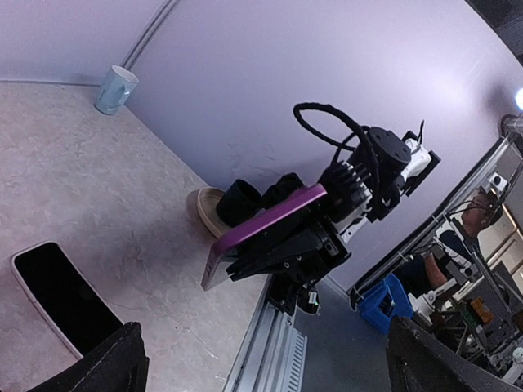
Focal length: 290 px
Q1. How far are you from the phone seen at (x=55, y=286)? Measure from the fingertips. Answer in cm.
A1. 28.7

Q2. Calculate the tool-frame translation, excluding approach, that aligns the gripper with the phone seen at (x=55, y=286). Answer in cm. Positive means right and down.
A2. -23.2, 11.5

